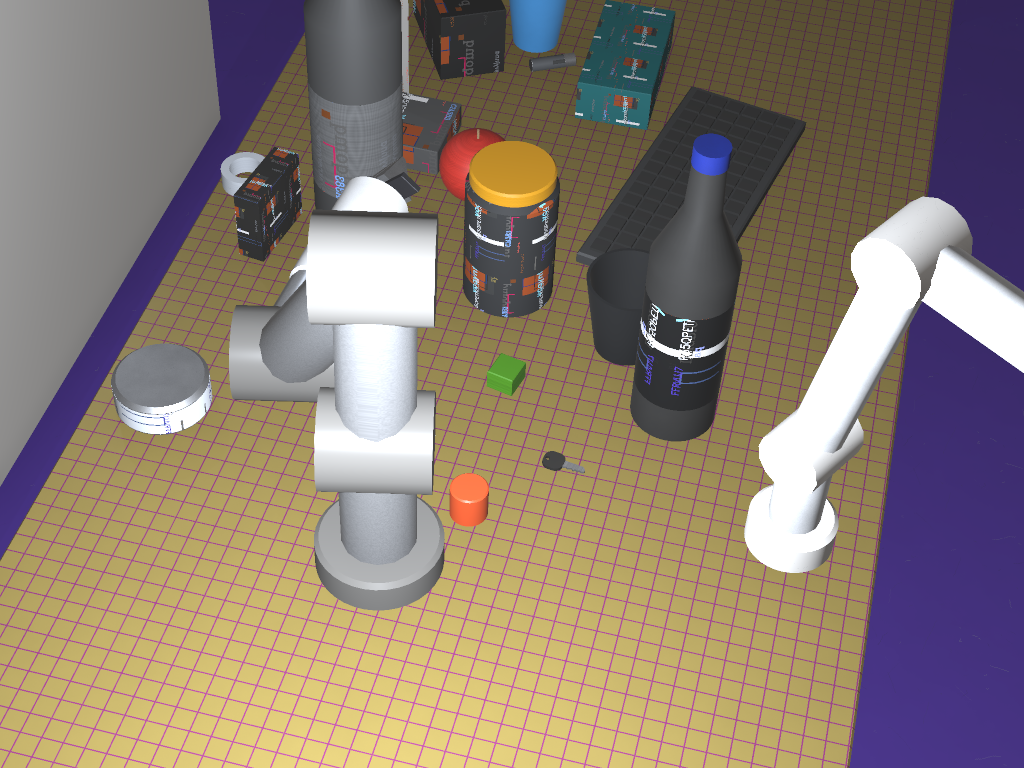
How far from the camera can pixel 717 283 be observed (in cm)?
140.8

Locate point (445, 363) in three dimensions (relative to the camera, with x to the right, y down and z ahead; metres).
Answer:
(-0.061, -0.019, 1.597)

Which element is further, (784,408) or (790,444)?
(784,408)

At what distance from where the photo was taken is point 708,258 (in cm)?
139.7

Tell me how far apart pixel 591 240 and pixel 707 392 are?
0.26 meters

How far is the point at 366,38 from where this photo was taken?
1.55m

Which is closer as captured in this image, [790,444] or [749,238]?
[790,444]

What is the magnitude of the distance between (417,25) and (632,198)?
38.0 cm

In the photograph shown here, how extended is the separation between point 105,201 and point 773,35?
97.6 cm

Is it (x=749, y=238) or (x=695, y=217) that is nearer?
(x=695, y=217)

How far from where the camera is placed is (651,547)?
145.9 centimetres

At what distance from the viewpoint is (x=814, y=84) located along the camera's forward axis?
6.258 ft

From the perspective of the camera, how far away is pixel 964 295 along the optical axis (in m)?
1.16

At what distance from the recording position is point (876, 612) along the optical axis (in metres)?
2.18

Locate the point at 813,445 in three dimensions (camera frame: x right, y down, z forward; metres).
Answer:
(0.232, 0.047, 1.347)

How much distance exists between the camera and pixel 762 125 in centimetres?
182.7

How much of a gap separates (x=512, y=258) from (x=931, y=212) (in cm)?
48.5
